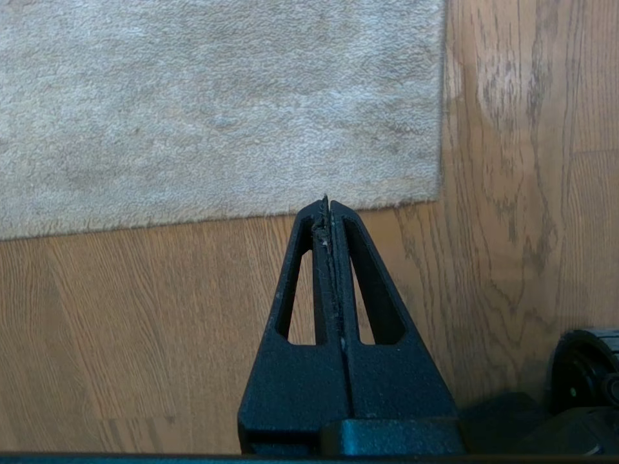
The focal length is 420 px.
Input: Which one is closer up, the surface at (x=578, y=430) or the surface at (x=579, y=287)?
Output: The surface at (x=578, y=430).
Input: From where this photo was taken, how far away is the surface at (x=480, y=314)?
Output: ~0.546 m.
Input: What depth would a depth sensor at the camera report for the surface at (x=56, y=341)?
Output: ~0.558 m.
